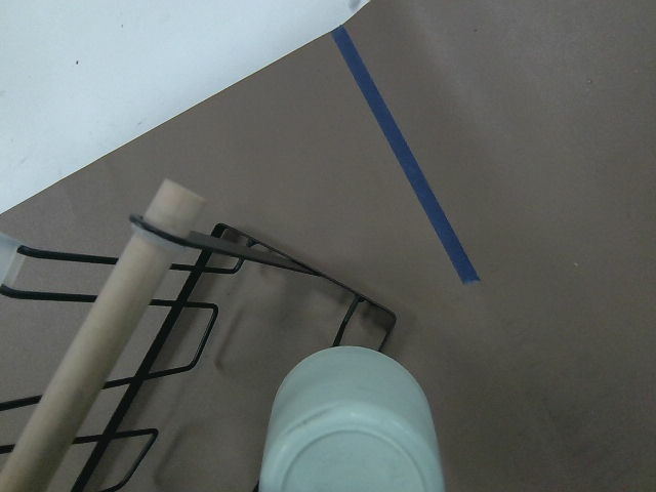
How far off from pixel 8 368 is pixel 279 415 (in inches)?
11.09

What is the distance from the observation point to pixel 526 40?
0.30 metres

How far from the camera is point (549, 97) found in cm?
29.9

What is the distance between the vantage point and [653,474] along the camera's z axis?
0.26 metres

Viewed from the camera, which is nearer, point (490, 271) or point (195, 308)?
point (490, 271)

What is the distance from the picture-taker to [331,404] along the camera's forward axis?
151mm

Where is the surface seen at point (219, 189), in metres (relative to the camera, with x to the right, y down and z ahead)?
(-0.076, -0.042, 0.333)

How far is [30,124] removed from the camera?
1.587ft

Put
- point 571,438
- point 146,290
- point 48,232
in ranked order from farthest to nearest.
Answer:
1. point 48,232
2. point 571,438
3. point 146,290

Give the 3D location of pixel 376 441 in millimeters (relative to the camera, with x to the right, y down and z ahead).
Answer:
(14, 58, 143)

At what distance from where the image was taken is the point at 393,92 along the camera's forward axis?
319 mm

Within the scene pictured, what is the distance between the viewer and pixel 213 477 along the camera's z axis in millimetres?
306

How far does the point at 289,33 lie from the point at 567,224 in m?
0.29

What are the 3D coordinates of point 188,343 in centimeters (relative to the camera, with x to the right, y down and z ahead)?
(-9.5, 6.4, 32.2)

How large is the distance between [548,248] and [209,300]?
0.22m

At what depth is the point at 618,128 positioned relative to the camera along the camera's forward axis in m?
0.29

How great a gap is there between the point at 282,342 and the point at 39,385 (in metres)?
0.18

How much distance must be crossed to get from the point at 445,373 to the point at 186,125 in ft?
0.81

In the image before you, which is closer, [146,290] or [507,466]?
[146,290]

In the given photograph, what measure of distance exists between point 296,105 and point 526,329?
0.21 metres

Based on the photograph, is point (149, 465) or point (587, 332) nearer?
point (587, 332)

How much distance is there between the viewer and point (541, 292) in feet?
0.94

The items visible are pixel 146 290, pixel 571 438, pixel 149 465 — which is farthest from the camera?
pixel 149 465
